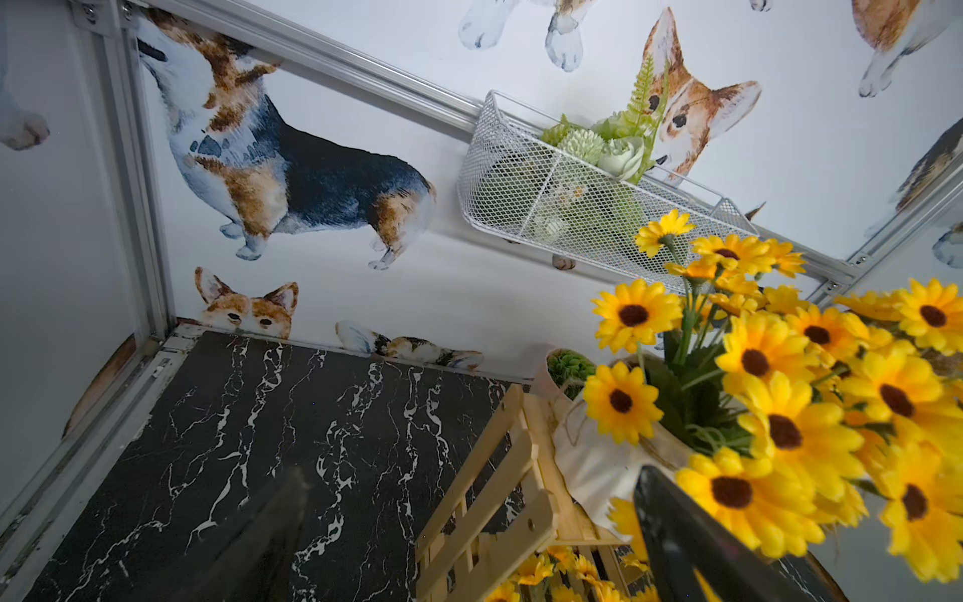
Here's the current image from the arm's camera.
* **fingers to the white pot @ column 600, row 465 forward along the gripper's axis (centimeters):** 7.6
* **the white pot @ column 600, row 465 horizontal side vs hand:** right
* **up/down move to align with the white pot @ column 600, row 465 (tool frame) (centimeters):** 9.1 down
